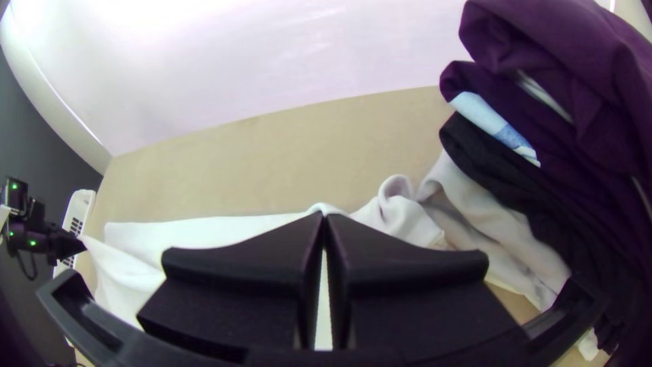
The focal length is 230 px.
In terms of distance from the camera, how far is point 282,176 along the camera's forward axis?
0.934 feet

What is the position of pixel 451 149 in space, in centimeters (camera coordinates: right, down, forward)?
(8.3, -0.4, 14.1)

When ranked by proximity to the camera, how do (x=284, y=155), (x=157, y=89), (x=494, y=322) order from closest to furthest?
(x=494, y=322) → (x=284, y=155) → (x=157, y=89)

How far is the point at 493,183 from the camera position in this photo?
0.408ft

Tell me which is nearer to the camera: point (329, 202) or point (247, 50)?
point (329, 202)

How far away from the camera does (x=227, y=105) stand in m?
0.510

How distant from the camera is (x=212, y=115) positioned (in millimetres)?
534

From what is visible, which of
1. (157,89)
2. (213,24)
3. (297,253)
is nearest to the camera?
(297,253)

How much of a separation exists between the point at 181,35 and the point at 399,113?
0.435 metres

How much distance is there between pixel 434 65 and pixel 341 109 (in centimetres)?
22.8

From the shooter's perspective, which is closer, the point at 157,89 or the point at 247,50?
the point at 247,50

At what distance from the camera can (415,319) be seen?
31mm

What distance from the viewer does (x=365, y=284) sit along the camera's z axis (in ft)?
0.118

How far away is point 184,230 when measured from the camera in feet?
0.878

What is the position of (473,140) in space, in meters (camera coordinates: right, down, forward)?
(0.098, -0.010, 0.133)

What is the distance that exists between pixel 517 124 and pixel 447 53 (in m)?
0.334

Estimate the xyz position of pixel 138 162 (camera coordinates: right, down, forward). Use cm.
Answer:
(-45.6, 1.5, 42.9)

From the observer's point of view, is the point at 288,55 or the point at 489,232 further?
the point at 288,55

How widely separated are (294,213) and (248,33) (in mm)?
329

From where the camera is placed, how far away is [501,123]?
11.5 cm

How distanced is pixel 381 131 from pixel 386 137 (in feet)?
0.040

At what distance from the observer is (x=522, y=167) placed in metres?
0.111

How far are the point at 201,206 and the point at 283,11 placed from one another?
0.336 metres
